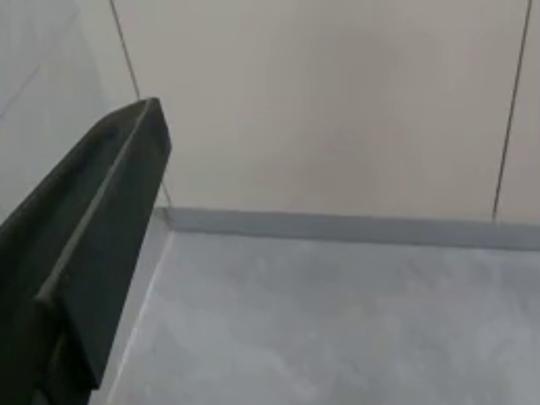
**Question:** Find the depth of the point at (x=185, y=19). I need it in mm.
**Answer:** 663mm or so.

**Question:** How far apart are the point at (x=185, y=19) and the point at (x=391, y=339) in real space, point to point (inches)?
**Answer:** Around 17.8in, point to point.

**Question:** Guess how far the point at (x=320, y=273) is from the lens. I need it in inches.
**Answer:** Around 35.9in.

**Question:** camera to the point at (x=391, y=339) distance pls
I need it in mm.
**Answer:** Somewhere near 836mm.

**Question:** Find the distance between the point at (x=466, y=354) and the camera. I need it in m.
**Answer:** 0.807m, roughly.

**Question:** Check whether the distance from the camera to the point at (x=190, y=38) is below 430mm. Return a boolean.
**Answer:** false

